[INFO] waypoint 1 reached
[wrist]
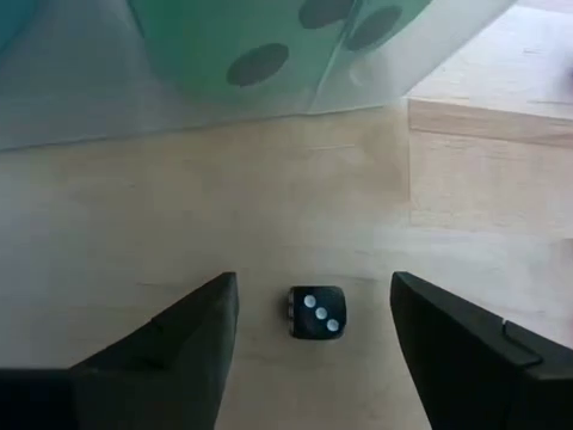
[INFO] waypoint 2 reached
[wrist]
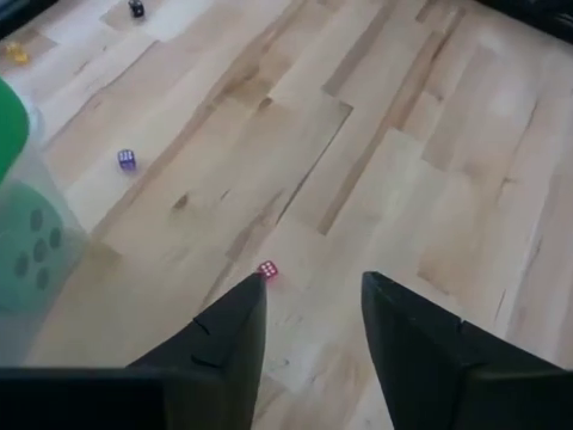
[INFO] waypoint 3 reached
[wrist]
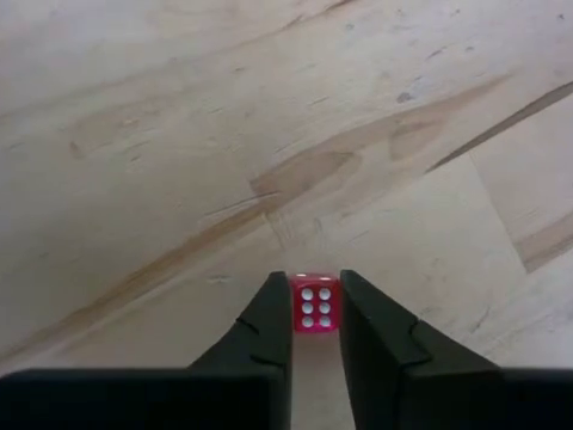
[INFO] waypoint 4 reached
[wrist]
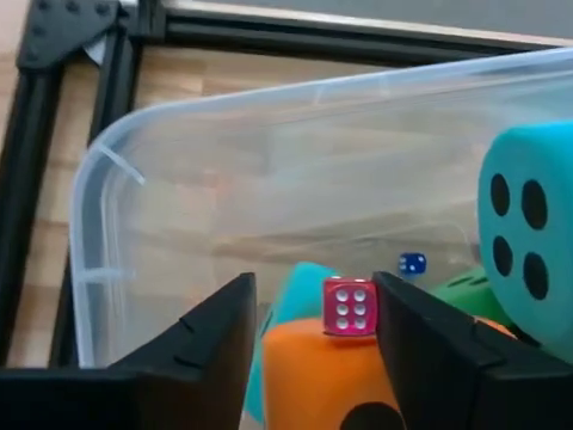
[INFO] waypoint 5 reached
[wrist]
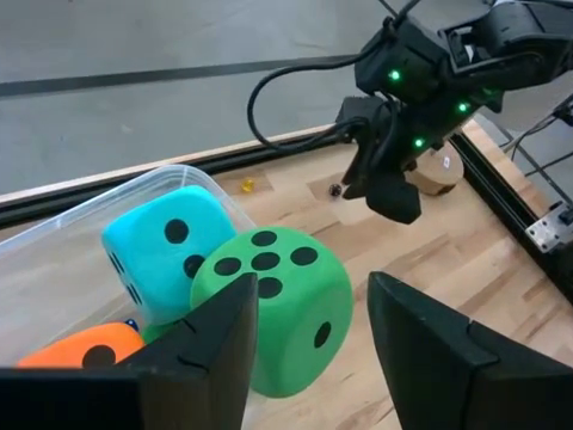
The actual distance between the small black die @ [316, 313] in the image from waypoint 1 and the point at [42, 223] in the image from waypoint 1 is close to 7.8 cm.
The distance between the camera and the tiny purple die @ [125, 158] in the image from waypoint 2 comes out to 35.4 cm.
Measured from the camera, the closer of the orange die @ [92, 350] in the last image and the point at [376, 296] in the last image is the point at [376, 296] in the last image.
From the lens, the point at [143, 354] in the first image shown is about 6.1 cm away.
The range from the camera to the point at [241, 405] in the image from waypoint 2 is 7.2 cm.
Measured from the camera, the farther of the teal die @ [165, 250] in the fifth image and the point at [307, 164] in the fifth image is the point at [307, 164] in the fifth image.
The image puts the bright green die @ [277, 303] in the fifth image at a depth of 20.6 cm.
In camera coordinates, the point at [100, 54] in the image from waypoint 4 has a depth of 26.9 cm.
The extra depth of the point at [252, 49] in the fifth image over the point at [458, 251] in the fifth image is 165.2 cm.
